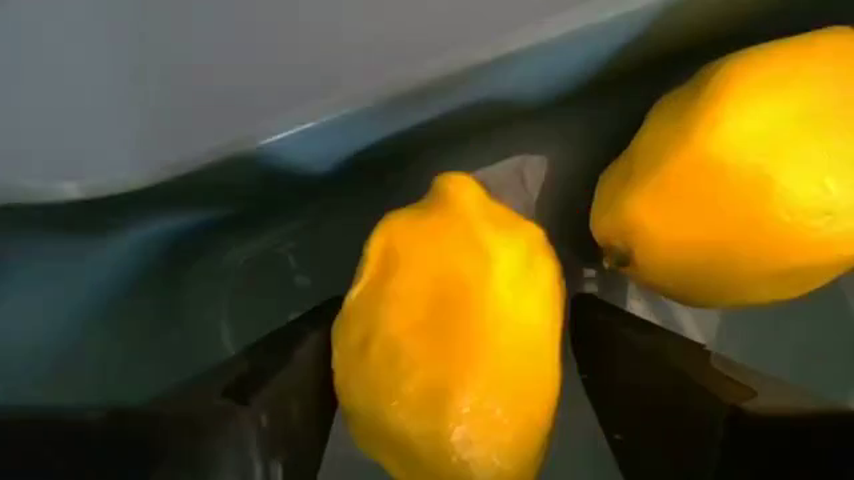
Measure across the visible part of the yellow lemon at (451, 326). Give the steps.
Physical size ≈ 4.5 cm
Edges: (332, 326), (565, 326)
Apparent size = 565 - 332 = 233 px
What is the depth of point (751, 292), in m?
0.089
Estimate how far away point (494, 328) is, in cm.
7.7
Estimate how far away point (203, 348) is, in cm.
12.6
